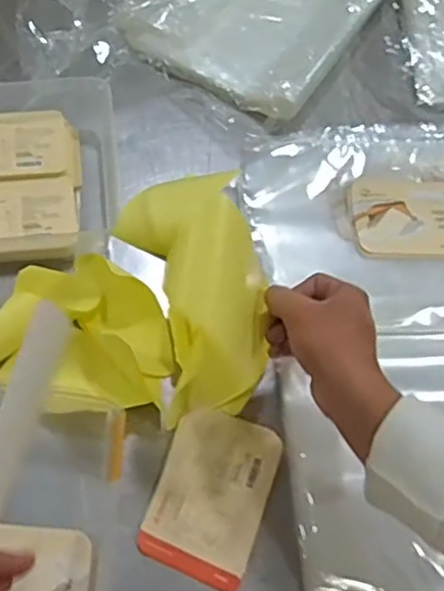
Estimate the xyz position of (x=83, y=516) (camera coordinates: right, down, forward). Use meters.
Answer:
(-0.113, 0.176, 0.533)

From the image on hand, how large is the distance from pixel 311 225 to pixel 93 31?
0.361m

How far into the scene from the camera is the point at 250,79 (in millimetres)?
741

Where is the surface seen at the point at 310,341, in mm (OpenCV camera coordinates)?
(60, 31, 478)

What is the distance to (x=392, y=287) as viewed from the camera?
65.4 centimetres

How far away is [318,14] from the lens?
2.623ft

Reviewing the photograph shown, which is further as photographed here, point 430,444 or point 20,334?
point 20,334

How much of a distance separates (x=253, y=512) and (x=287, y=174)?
13.54 inches

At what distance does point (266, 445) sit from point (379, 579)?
128 mm

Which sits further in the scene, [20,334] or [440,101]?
[440,101]

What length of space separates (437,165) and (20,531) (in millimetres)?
558

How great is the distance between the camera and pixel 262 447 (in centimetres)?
58.7

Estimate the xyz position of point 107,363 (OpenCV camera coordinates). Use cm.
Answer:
(-10.5, 6.1, 59.5)

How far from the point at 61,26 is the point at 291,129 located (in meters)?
0.311

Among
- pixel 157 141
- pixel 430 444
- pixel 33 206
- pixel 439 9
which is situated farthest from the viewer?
pixel 439 9

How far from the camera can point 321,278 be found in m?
0.544

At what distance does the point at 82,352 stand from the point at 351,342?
24.1 cm

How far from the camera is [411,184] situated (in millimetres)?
725

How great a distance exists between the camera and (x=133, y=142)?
0.734 meters

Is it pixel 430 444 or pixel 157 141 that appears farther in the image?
pixel 157 141

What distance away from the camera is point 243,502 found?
0.566 m

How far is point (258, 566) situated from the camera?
54.6 centimetres

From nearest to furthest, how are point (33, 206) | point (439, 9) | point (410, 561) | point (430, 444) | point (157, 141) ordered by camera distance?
1. point (430, 444)
2. point (410, 561)
3. point (33, 206)
4. point (157, 141)
5. point (439, 9)
